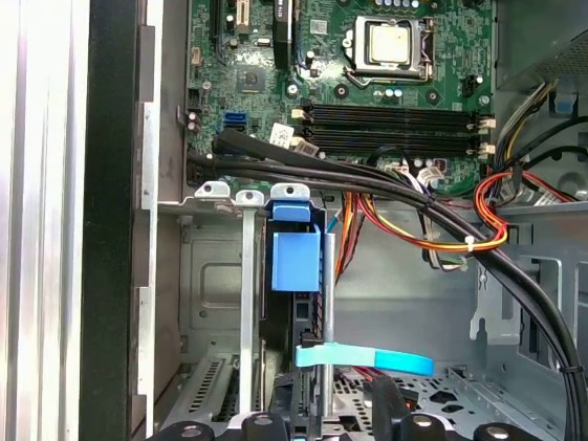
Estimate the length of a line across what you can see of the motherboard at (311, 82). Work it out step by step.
True span ≈ 24.4 cm
Edge pixels: (188, 82), (491, 82)
Span in the image = 491 − 188 = 303 px
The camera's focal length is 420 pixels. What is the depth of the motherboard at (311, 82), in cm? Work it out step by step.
Depth = focal length × true span ÷ span in the image = 420 × 24.4 ÷ 303 = 33.8 cm
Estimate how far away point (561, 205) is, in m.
0.244
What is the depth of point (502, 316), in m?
0.294
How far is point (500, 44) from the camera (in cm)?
34.4
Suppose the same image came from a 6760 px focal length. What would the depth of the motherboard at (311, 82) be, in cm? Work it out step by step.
Depth = focal length × true span ÷ span in the image = 6760 × 24.4 ÷ 303 = 544.4 cm
